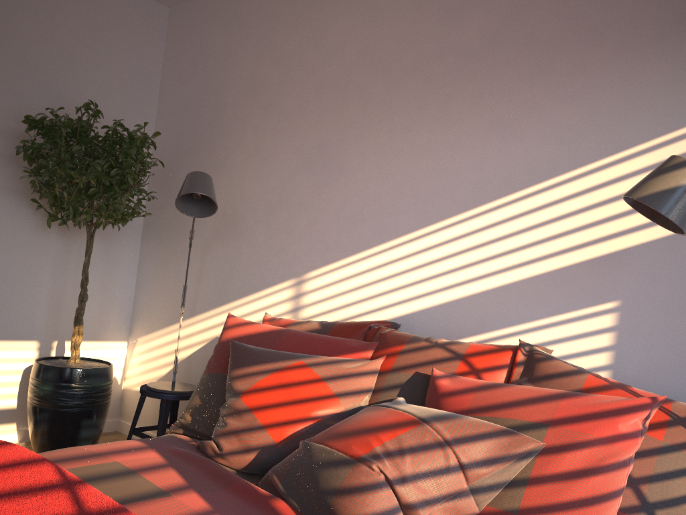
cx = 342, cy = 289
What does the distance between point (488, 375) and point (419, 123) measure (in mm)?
1256

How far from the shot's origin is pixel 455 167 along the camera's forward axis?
2614 mm

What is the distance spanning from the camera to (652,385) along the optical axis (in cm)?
207

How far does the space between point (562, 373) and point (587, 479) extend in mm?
527

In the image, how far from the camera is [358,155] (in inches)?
116

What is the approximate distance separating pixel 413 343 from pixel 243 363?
2.18 ft

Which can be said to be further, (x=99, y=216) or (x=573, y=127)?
(x=99, y=216)

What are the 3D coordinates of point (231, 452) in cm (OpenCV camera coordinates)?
(-37, 53, 195)

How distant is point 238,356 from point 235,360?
2 cm

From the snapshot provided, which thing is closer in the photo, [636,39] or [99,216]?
[636,39]

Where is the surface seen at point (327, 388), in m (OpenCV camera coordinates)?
(-0.06, 0.35, 2.12)

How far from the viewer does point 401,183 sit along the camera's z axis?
2.79 metres

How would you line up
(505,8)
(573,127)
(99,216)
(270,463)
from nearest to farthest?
(270,463), (573,127), (505,8), (99,216)

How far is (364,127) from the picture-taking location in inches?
116

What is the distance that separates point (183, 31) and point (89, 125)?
1.09 meters

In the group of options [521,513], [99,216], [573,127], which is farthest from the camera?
[99,216]

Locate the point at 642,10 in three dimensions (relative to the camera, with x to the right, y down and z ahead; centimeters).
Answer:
(110, -103, 219)

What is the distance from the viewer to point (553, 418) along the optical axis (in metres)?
1.67

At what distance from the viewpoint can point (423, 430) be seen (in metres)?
1.61

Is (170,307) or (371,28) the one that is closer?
(371,28)

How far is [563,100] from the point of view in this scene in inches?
92.2

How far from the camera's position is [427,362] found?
7.32 feet

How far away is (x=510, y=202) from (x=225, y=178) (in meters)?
1.82
